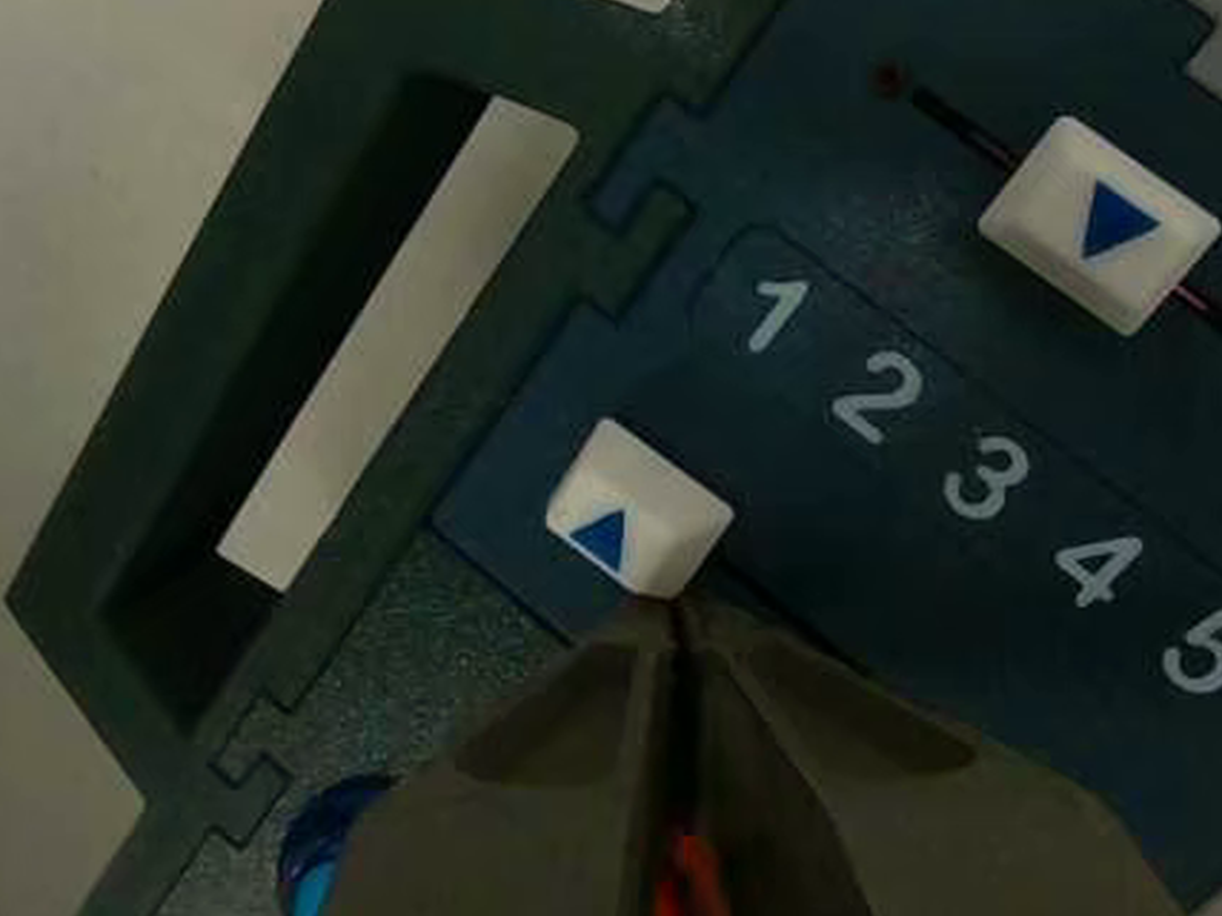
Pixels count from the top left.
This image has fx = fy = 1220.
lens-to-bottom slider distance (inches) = 5
